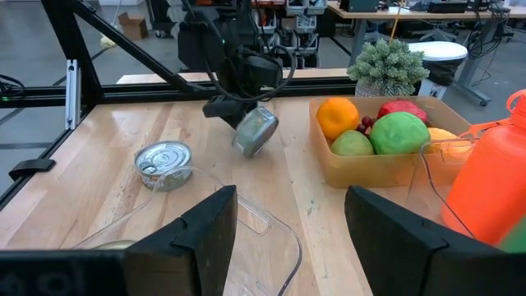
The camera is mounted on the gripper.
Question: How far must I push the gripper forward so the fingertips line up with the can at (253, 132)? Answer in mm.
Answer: Roughly 304 mm.

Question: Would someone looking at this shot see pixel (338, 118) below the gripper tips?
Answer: No.

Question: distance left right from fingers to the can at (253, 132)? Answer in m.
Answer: Roughly 0.028 m to the left.

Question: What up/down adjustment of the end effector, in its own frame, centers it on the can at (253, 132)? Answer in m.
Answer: Move 0.065 m down.

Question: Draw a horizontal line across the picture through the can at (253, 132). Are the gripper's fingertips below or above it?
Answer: The gripper's fingertips appear below the can at (253, 132) in the picture.

